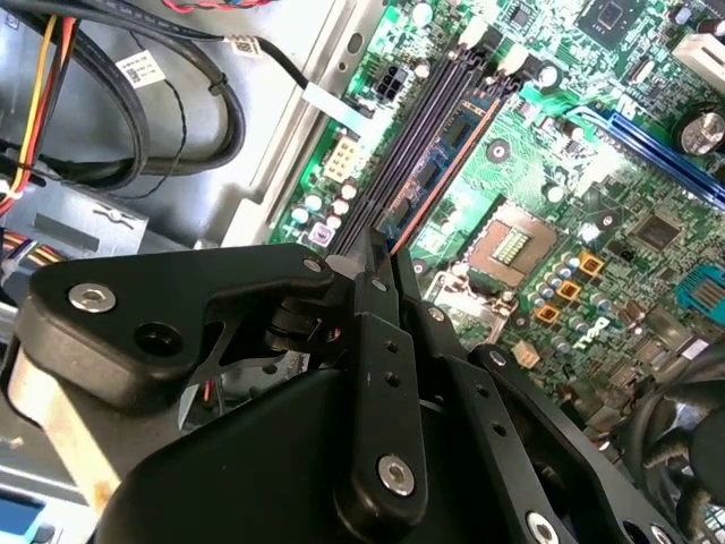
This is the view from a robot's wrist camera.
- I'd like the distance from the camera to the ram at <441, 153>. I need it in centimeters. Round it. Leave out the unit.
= 22
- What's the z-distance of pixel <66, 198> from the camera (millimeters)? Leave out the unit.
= 184
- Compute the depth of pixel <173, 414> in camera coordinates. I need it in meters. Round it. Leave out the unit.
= 0.07
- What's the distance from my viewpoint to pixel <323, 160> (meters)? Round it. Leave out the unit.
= 0.22
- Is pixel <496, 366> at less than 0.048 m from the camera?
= Nope
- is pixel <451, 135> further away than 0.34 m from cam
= Nope
